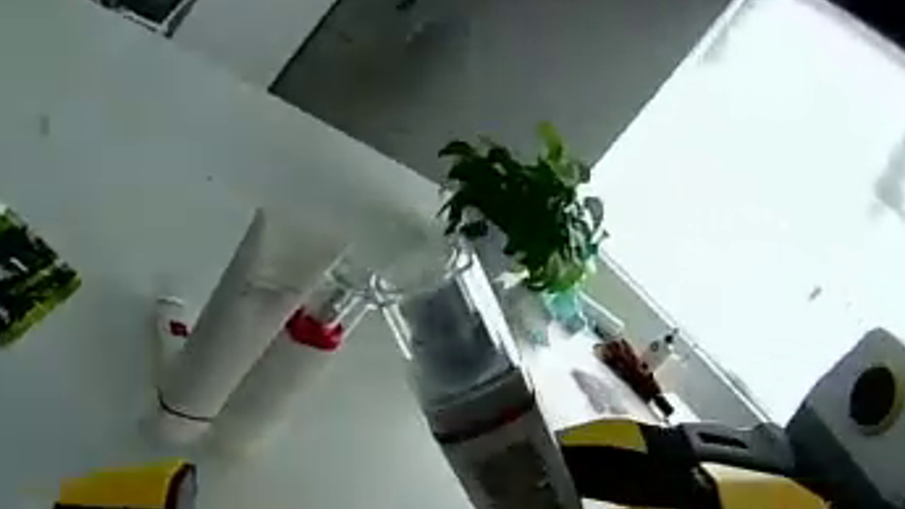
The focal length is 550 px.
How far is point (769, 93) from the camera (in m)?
2.29
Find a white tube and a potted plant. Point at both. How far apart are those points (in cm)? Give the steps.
White tube: pixel (226, 337), depth: about 29.1 cm
Potted plant: pixel (520, 213), depth: about 109.6 cm
Difference across the image: about 28.2 cm
Depth difference = 109.6 - 29.1 = 80.5 cm
Straight-line distance = sqrt(difference across the image^2 + depth difference^2) = sqrt(28.2^2 + 80.5^2) = 85.3 cm
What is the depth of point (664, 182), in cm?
250.0
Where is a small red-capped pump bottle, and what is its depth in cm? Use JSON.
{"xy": [310, 337], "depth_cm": 32.3}
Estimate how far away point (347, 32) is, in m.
3.74
